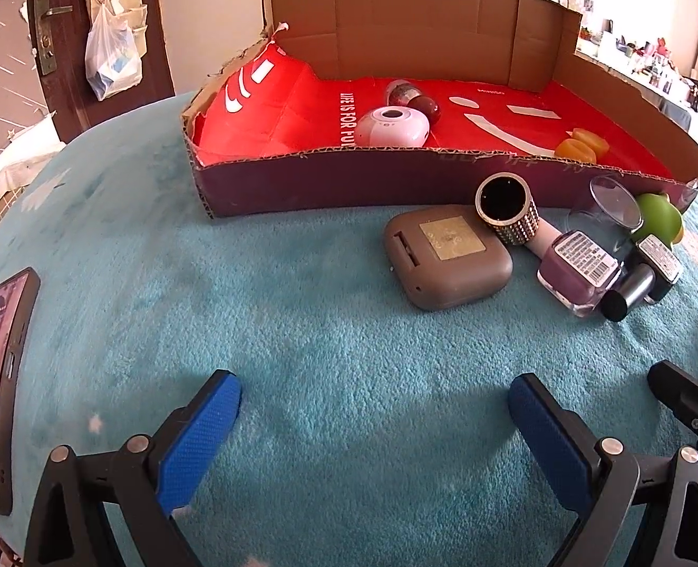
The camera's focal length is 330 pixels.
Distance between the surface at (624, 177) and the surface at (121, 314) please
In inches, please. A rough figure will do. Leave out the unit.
11
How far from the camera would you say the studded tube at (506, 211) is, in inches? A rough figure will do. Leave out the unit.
5
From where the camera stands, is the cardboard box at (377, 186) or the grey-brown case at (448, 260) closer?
grey-brown case
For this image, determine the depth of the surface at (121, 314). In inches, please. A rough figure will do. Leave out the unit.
5
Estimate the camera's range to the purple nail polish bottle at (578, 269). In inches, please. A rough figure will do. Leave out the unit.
5
